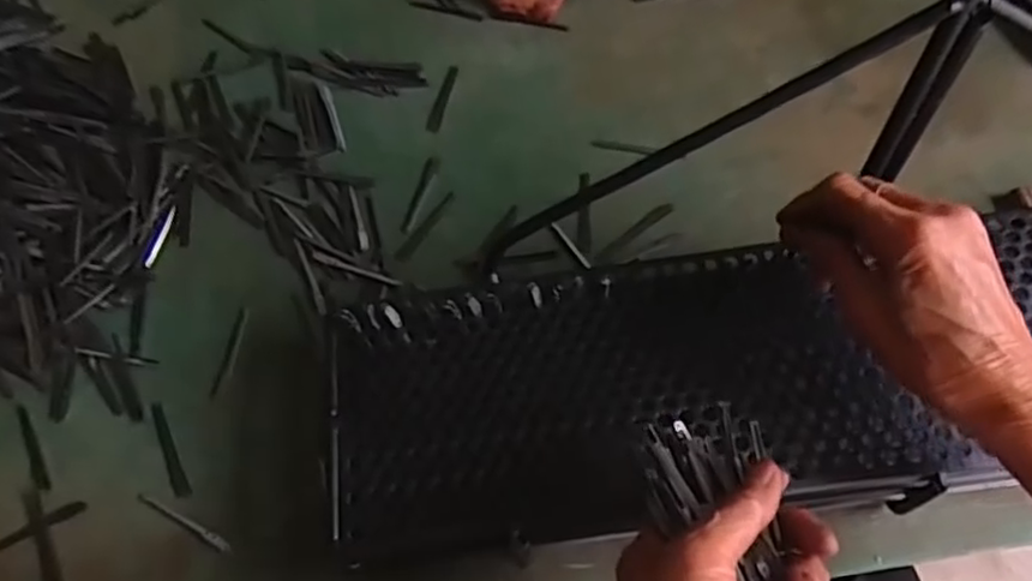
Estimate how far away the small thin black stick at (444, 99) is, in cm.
59.5
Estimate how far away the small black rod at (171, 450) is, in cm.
46.7
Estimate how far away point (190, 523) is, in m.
0.446
